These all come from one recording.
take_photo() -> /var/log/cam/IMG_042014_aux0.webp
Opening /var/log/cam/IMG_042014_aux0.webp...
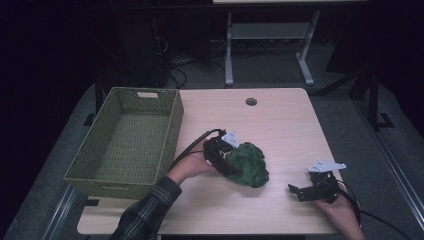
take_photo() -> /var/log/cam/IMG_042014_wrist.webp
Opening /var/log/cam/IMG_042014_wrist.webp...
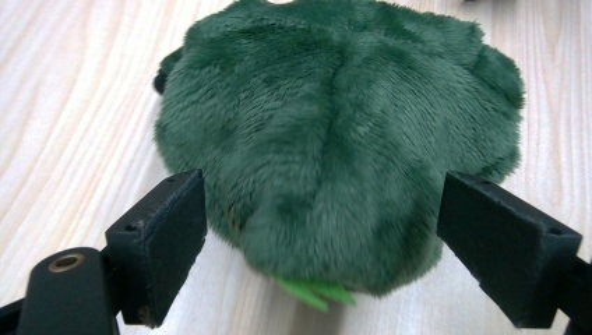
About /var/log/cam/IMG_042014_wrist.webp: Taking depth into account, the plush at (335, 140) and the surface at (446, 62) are 6.1 centimetres apart.
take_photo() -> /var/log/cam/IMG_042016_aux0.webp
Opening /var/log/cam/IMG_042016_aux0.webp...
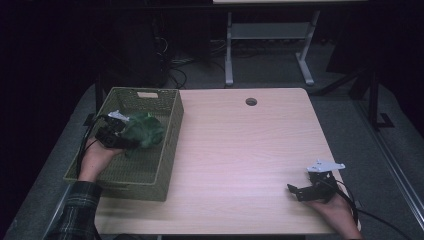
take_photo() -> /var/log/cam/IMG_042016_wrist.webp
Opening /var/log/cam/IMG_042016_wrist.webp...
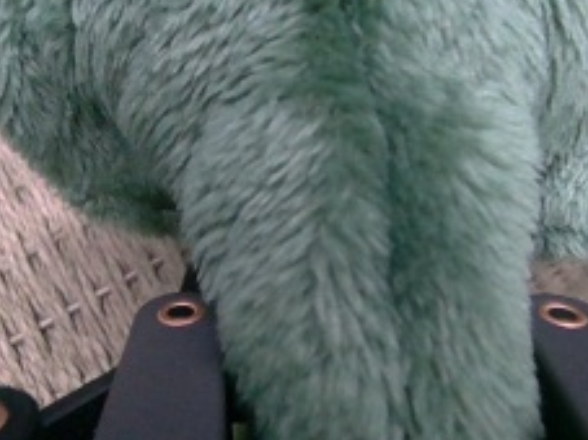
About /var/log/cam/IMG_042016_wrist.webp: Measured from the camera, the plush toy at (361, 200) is 6.2 centimetres away.
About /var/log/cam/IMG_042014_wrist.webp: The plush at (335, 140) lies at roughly 11.2 centimetres from the camera.
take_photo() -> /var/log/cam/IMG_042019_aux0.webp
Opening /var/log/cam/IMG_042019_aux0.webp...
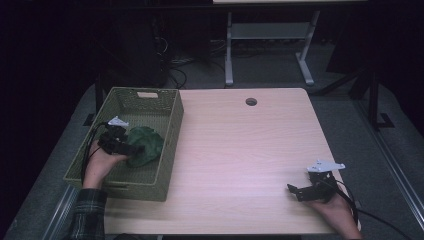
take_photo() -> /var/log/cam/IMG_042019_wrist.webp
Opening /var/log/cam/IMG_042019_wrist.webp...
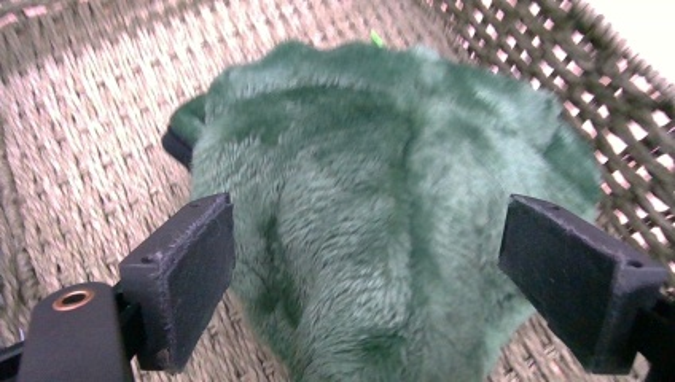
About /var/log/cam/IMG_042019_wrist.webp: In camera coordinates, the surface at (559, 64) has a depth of 14.9 centimetres.
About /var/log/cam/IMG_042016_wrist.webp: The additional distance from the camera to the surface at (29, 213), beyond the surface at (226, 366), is 12.9 centimetres.
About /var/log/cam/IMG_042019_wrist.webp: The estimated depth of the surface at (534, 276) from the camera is 8.3 centimetres.
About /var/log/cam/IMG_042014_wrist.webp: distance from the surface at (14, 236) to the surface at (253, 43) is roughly 15.6 centimetres
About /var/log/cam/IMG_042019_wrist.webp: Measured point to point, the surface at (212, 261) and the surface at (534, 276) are 7.7 centimetres apart.
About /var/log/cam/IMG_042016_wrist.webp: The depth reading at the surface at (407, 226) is 6.2 centimetres.
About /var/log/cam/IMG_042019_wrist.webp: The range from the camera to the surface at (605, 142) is 14.6 centimetres.
